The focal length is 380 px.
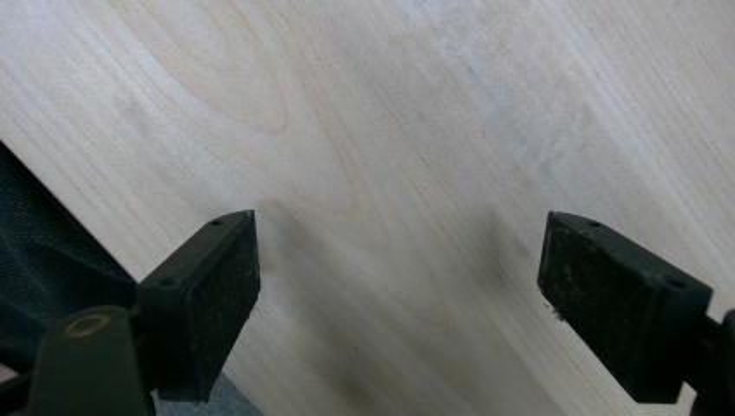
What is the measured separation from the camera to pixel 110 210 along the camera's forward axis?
11.2cm

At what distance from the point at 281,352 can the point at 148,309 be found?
0.067 metres

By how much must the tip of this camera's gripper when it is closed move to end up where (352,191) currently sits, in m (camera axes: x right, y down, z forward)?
(-0.013, -0.014, 0.003)

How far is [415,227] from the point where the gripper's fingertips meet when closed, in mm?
9

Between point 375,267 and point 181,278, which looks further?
point 375,267

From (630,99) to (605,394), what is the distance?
10.0 centimetres

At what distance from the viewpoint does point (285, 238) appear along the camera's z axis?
11.6 centimetres

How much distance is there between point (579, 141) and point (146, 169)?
0.132 metres

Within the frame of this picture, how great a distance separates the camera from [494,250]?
12.0 cm

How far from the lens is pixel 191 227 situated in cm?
11.4

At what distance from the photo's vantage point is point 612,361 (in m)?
0.069

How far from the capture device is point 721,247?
0.125 meters

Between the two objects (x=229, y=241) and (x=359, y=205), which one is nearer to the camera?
(x=229, y=241)

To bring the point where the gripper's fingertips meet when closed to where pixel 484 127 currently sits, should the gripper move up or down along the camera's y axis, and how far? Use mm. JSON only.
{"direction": "up", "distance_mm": 33}

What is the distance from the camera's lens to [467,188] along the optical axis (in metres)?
0.117

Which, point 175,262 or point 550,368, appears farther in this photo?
point 550,368

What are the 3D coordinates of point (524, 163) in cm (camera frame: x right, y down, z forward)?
(5.0, -1.4, 11.7)

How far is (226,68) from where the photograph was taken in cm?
10.8

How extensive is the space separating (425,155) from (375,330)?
0.190 feet

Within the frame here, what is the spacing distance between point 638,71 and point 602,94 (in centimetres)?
1.3

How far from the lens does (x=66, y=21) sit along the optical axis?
104 millimetres

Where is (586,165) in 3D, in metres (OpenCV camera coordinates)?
(0.070, -0.014, 0.119)

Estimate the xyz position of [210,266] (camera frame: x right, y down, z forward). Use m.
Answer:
(-0.029, 0.011, 0.070)

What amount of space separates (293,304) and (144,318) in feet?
0.198

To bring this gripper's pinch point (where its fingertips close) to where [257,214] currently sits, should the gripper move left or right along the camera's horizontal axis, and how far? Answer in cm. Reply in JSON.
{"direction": "left", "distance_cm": 4.2}
